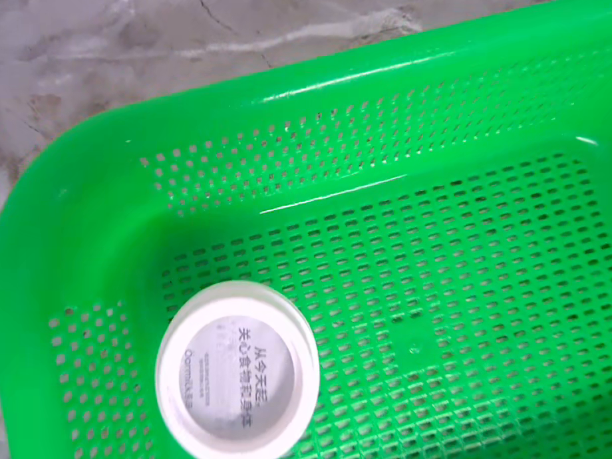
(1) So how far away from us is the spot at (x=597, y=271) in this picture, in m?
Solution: 0.288m
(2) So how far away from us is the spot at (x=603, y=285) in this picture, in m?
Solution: 0.286m
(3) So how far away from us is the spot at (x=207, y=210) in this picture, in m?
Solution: 0.248m
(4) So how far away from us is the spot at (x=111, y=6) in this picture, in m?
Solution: 0.275m
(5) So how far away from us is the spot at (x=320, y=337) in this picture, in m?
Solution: 0.260m
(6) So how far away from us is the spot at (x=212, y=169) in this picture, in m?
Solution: 0.212m
